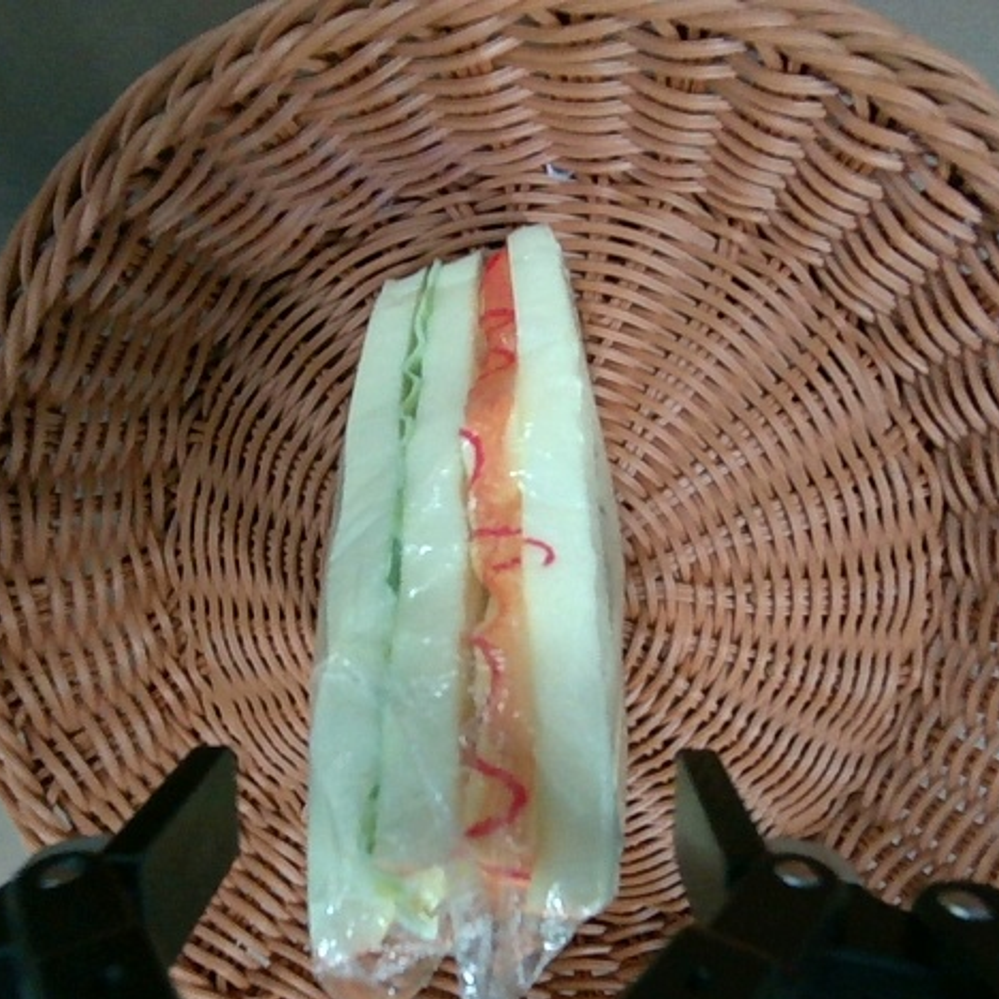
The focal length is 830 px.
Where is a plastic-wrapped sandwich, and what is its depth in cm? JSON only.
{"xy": [468, 673], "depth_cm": 13.4}
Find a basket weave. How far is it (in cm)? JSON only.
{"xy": [891, 393], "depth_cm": 21.1}
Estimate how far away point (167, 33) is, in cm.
22.5
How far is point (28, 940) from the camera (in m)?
0.092
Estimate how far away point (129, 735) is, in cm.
23.7
